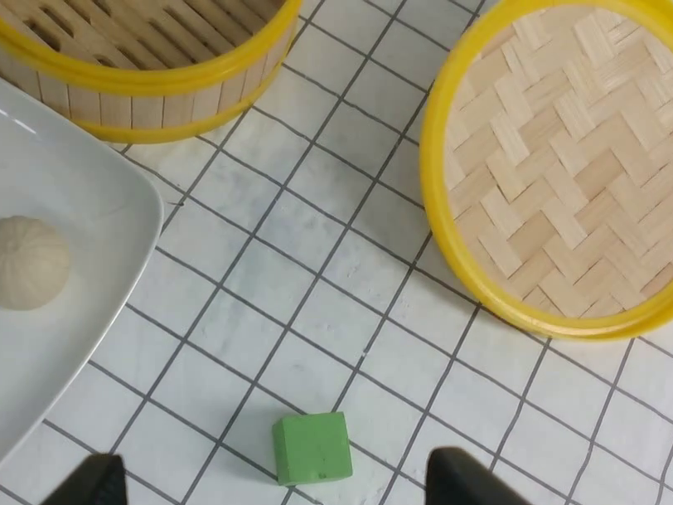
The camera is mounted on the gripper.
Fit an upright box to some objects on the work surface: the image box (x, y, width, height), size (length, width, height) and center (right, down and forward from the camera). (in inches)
1. green cube: [273, 412, 79, 74], [1.4, 1.4, 1.4], [-0.6, 4.3, 15.9] in

